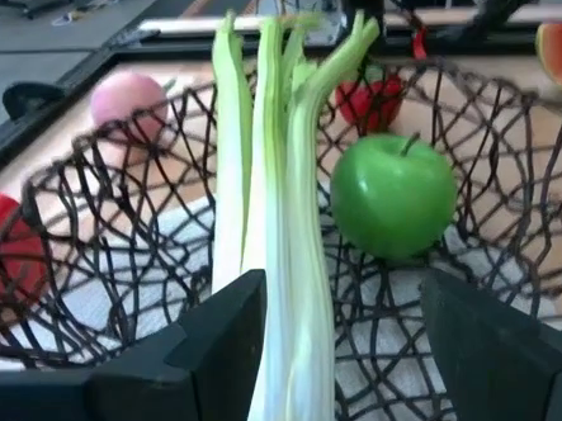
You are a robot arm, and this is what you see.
- Which way should I slide the picture under the crop box to centre the green apple, left or right?
- Left
- Does the green apple come before or after the image centre in a right-to-left scan?
- Before
